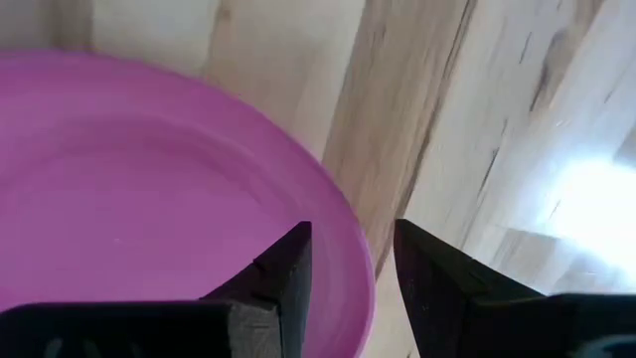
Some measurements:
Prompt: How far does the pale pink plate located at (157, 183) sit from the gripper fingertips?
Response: 82 mm

